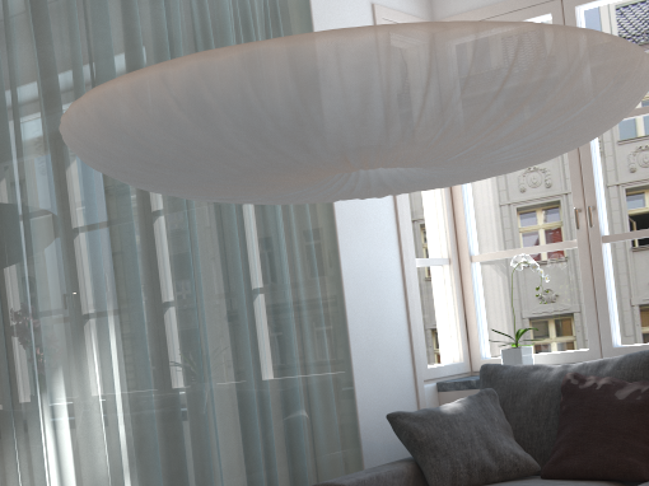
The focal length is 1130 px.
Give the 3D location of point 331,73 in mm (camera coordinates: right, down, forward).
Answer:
(16, -324, 2206)

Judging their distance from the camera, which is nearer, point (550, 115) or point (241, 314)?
point (550, 115)

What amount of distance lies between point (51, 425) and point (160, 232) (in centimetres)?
79

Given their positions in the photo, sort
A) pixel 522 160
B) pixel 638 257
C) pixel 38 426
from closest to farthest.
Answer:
pixel 522 160, pixel 38 426, pixel 638 257

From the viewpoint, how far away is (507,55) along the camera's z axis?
7.35 feet

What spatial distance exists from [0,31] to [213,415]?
142 cm

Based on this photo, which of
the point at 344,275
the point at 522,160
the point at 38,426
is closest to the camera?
the point at 522,160

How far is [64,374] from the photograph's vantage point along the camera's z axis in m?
3.50

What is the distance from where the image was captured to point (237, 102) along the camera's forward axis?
228cm

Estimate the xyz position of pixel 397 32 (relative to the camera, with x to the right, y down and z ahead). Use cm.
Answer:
(14, -40, 217)

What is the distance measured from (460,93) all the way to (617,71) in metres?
0.41

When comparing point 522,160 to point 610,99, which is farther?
point 522,160

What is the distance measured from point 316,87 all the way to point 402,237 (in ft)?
9.35

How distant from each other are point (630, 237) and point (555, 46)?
278 centimetres

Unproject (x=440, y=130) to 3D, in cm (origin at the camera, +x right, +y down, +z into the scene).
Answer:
(25, -24, 241)

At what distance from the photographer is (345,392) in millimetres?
4580

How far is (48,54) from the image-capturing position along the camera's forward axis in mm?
3651

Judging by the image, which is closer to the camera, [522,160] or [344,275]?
[522,160]

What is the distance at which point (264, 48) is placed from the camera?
220cm

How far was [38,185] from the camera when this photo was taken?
139 inches

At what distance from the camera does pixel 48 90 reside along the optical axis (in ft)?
11.9

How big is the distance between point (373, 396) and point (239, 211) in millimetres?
1040

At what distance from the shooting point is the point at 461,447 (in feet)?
13.8
